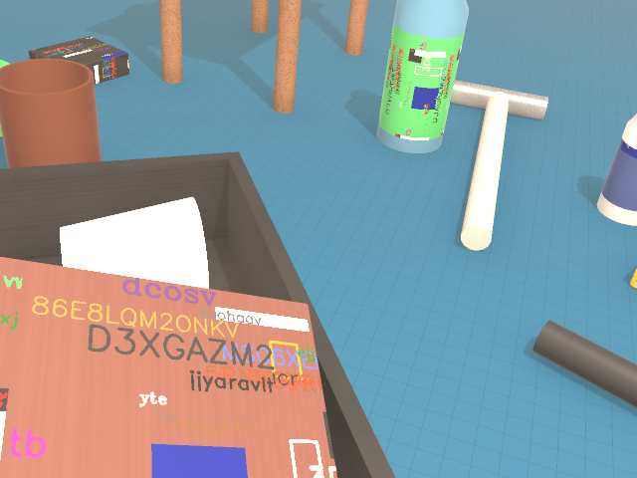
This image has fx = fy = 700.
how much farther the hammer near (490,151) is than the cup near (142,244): 25.2 cm
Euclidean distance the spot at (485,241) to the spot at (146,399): 36.6 cm
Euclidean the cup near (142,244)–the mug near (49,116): 20.2 cm
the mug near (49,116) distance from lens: 56.6 cm
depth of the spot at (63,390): 26.6 cm
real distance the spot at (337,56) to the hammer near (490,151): 33.5 cm
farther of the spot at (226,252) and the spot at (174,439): The spot at (226,252)
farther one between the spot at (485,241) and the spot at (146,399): The spot at (485,241)
